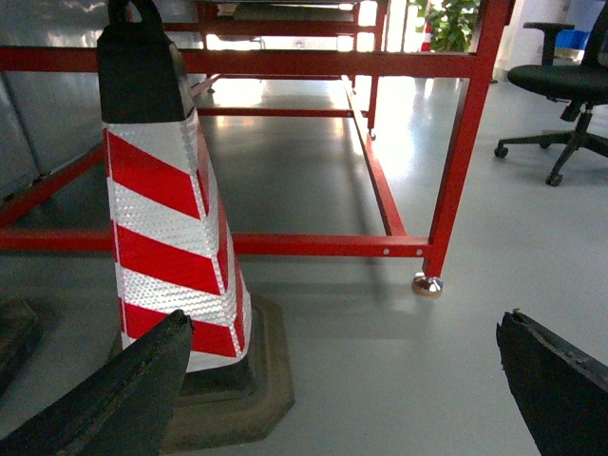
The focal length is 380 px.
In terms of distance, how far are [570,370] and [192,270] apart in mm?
553

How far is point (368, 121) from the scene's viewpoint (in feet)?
7.03

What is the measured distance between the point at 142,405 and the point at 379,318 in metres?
0.87

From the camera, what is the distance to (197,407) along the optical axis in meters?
0.67

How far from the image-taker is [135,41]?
46.2 centimetres

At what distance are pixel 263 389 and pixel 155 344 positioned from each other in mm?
675

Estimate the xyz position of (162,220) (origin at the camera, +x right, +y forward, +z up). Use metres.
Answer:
(-0.210, 0.539, 0.021)

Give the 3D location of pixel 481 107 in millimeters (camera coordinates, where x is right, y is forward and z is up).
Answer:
(332, 737, 250)

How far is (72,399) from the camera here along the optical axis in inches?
2.68

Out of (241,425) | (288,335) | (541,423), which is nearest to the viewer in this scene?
(541,423)

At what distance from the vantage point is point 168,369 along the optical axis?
0.289ft

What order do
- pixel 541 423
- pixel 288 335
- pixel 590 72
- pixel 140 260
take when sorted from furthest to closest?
pixel 590 72 > pixel 288 335 > pixel 140 260 > pixel 541 423

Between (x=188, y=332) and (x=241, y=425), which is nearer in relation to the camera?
(x=188, y=332)

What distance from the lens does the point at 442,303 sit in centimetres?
96.1

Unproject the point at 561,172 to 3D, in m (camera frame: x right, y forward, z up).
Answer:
(1.163, 1.750, 0.295)

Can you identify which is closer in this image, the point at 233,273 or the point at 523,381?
the point at 523,381

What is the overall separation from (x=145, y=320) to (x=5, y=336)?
0.40 m

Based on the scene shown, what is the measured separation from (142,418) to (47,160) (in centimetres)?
170.2

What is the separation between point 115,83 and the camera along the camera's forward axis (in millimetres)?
468

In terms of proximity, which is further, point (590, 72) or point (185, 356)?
point (590, 72)

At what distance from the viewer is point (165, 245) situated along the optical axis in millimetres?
555

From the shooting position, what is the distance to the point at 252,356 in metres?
0.73

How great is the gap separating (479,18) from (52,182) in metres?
1.29
